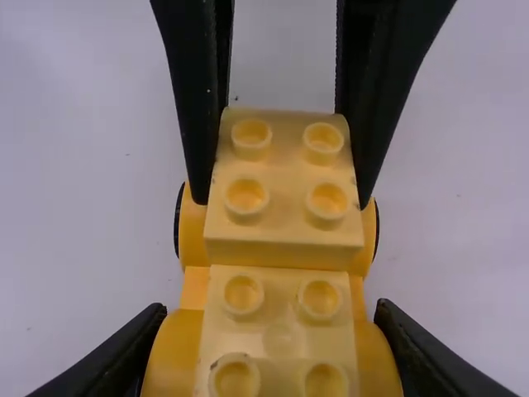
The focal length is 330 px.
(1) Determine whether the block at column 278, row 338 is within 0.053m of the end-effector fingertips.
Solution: yep
